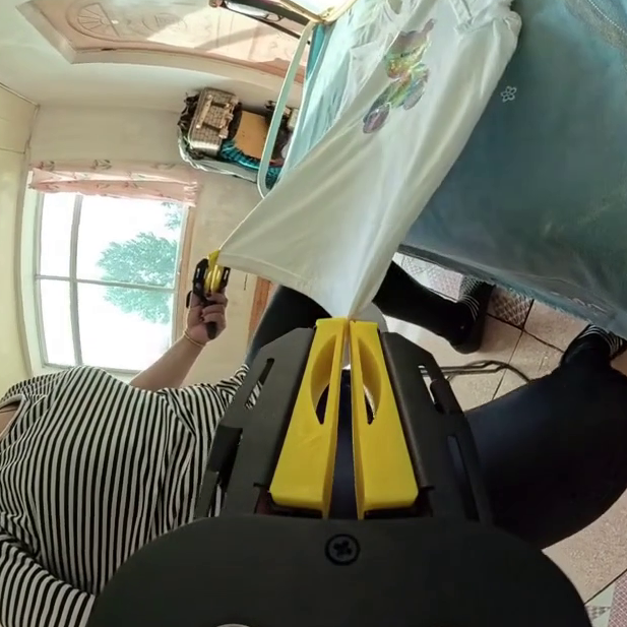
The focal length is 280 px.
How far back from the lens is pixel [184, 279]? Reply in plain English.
The camera sees pixel [184, 279] at a depth of 303 centimetres.

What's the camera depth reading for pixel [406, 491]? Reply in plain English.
The z-distance from the camera to pixel [406, 491] is 6 centimetres.

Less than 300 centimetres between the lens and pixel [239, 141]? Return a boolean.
True

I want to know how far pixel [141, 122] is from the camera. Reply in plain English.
Seen from the camera, pixel [141, 122] lies at a depth of 214 centimetres.

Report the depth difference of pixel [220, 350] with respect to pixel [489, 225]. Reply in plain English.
The depth gap between pixel [489, 225] and the farther pixel [220, 350] is 315 centimetres.

